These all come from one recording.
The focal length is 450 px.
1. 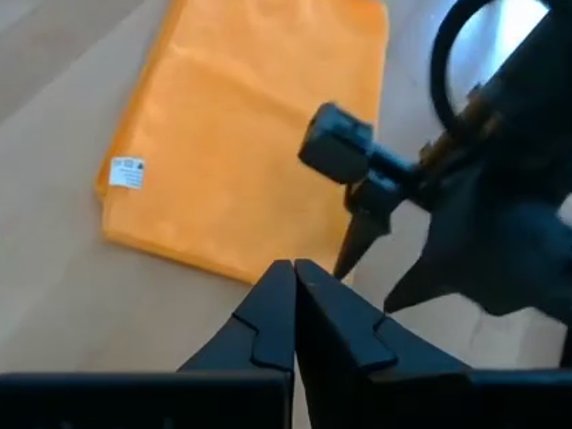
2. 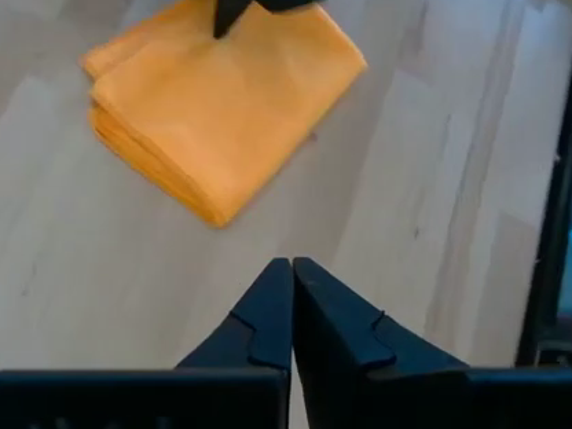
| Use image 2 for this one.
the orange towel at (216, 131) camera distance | 0.355 metres |
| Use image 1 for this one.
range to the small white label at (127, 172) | 0.295 metres |
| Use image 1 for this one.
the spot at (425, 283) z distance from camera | 0.290 metres |
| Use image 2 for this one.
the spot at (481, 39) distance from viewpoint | 0.467 metres |
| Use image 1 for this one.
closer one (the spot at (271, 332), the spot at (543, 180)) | The spot at (271, 332) |
